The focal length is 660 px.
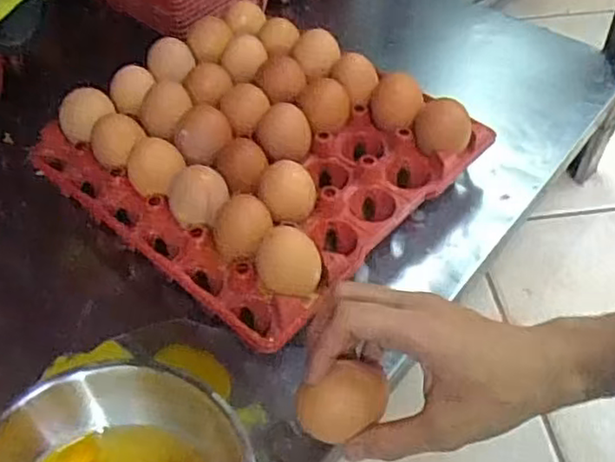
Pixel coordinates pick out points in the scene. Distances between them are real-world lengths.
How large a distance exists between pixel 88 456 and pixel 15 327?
10.62 inches

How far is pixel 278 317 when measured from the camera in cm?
44.3

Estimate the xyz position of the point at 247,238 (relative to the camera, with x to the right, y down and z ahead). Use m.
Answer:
(-0.042, 0.005, 0.469)

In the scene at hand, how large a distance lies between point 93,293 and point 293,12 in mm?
403

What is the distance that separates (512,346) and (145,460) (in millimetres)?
229

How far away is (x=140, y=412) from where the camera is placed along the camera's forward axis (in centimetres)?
41.9

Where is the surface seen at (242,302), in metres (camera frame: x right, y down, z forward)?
(-0.045, 0.050, 0.461)

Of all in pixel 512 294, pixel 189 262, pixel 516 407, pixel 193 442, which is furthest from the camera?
pixel 512 294

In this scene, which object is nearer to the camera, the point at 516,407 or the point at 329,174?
the point at 516,407

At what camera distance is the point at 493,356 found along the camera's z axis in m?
0.36

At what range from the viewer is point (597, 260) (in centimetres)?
71.3

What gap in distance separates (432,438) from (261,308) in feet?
0.50

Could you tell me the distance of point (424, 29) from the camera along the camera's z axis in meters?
0.75

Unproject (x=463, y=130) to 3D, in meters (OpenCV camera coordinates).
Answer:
(0.129, -0.083, 0.548)

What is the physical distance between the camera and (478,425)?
35.6cm

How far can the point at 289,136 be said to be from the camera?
21.21 inches

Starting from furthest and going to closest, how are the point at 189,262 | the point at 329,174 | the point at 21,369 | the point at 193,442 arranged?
the point at 21,369 → the point at 329,174 → the point at 189,262 → the point at 193,442

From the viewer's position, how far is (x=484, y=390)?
35.6cm

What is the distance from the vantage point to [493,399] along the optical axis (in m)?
0.36

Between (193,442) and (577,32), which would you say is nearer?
(193,442)

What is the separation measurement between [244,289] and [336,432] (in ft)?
0.41

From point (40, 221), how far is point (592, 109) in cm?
56.4

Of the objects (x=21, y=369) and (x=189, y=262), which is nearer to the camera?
(x=189, y=262)
